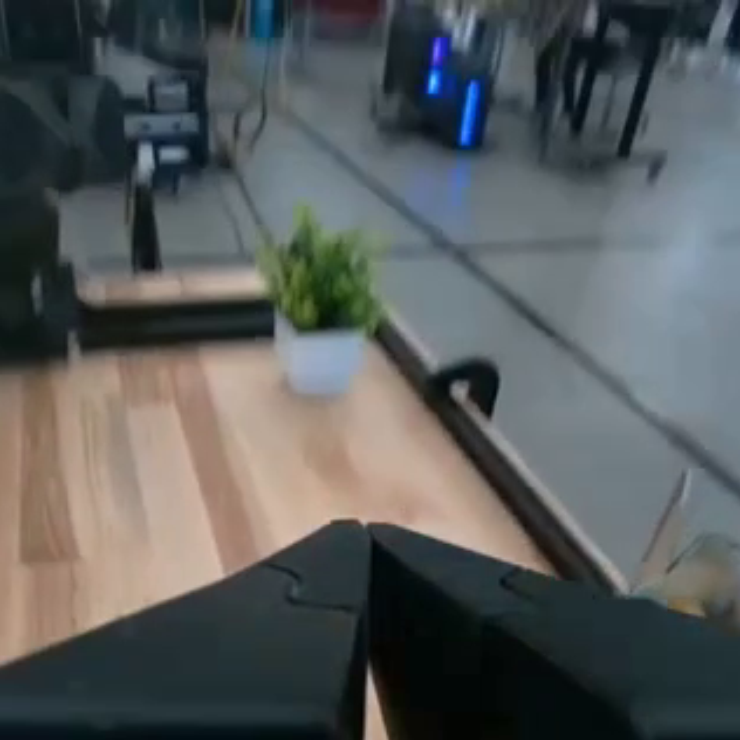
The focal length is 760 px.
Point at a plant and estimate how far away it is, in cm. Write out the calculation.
Pixel: (317, 268)
Opposite edges: (261, 269), (373, 269)
Size in pixels = 373 - 261 = 112 px
Physical size ≈ 9.6 cm
Depth = focal length × physical size / size in pixels = 760 × 9.6 / 112 = 65.1 cm
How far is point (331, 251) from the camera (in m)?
0.63
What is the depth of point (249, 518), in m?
0.56
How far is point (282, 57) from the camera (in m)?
5.00
